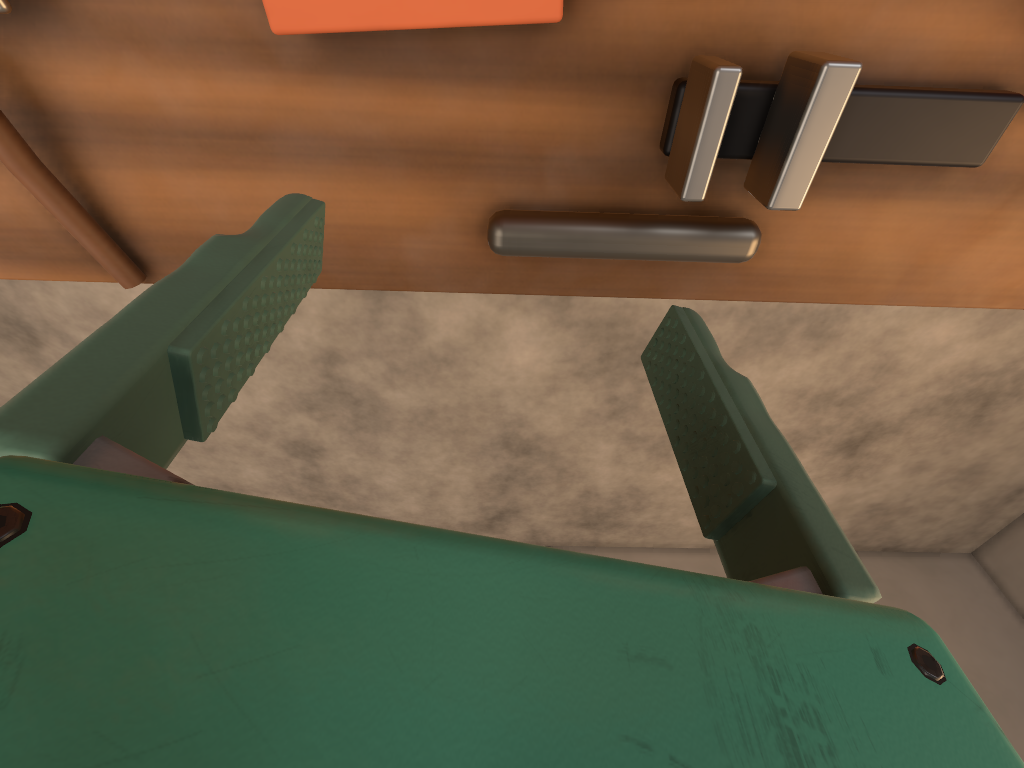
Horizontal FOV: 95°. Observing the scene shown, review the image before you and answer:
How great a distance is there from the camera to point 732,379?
0.12 m

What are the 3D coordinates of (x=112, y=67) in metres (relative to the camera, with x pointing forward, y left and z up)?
(0.188, 0.161, 0.127)

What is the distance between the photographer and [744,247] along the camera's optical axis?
217 millimetres

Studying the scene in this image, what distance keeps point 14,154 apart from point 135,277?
0.06 m

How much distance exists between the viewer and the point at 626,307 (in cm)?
116.3

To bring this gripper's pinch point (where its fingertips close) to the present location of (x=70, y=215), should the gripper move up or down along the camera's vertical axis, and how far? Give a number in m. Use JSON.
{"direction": "up", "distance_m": 0.047}

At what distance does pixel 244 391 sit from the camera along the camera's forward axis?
1347 mm

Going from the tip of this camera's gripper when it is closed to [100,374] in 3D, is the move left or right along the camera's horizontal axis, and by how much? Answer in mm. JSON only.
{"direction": "left", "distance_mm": 53}

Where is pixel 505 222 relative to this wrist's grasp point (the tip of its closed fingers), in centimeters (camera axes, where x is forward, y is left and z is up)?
(6.9, 0.0, 4.4)

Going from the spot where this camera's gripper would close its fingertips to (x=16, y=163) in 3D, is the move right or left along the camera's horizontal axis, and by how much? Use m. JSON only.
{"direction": "left", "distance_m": 0.202}

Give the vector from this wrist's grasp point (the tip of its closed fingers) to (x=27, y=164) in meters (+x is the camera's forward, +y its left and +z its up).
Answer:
(0.053, 0.200, 0.063)

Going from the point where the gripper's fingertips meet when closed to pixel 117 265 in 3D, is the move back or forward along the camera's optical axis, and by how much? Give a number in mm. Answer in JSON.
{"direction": "forward", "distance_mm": 89}

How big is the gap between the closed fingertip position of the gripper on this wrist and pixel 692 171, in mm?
94

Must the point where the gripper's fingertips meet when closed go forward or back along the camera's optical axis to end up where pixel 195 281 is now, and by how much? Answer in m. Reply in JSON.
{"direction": "back", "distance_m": 0.058}

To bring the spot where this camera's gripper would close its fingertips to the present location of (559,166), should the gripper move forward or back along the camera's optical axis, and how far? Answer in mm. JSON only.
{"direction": "forward", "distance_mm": 70}

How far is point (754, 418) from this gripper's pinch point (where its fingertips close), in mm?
78

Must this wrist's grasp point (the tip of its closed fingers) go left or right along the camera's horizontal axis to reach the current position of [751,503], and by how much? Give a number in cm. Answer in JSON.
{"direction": "right", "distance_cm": 5.3}

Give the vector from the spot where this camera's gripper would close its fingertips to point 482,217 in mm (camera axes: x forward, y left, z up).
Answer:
(85, 11, 52)
